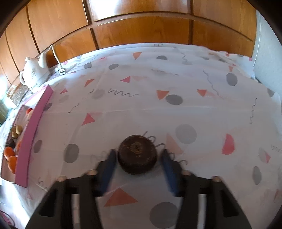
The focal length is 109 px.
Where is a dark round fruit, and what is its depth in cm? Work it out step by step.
Location: (137, 157)
Edges: (117, 156), (157, 152)
Apparent size = √((157 - 117)² + (156 - 152)²) = 40 px
True size ≈ 4.1 cm
Distance from the camera = focal length · true size / apparent size = 109 · 4.1 / 40 = 11.2 cm
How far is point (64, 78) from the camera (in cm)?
28.9
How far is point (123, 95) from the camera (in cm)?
19.9
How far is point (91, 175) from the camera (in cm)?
7.2
